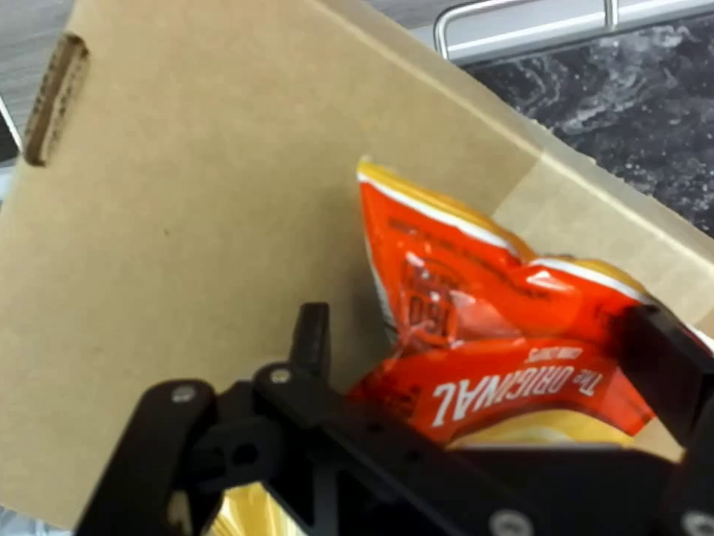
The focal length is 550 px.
**Question:** What depth does the camera see the box at (179, 187) at, in millimetres? Tell me briefly.
**Answer:** From where the picture was taken, the box at (179, 187) is about 152 mm away.

**Question:** What depth does the camera see the tape at (615, 223) at, in millimetres? Tell me briefly.
**Answer:** From where the picture was taken, the tape at (615, 223) is about 151 mm away.

**Question:** What depth does the camera see the surface at (123, 27) at, in millimetres? Tell me briefly.
**Answer:** From where the picture was taken, the surface at (123, 27) is about 135 mm away.

**Question:** What depth does the camera see the surface at (166, 477) at, in millimetres? Tell me briefly.
**Answer:** From where the picture was taken, the surface at (166, 477) is about 86 mm away.

**Question:** What depth does the camera see the surface at (431, 217) at, in millimetres? Tell me briefly.
**Answer:** From where the picture was taken, the surface at (431, 217) is about 128 mm away.

**Question:** What depth does the camera see the surface at (80, 50) at, in millimetres? Tell me briefly.
**Answer:** From where the picture was taken, the surface at (80, 50) is about 138 mm away.

**Question:** Compute the norm of the vector from the box at (179, 187) to the tape at (615, 223). In millimetres, please. Tell me briefly.
**Answer:** Straight-line distance, the box at (179, 187) to the tape at (615, 223): 122 mm.

**Question:** the surface at (571, 368) further than 100 mm from cam
**Answer:** Yes.

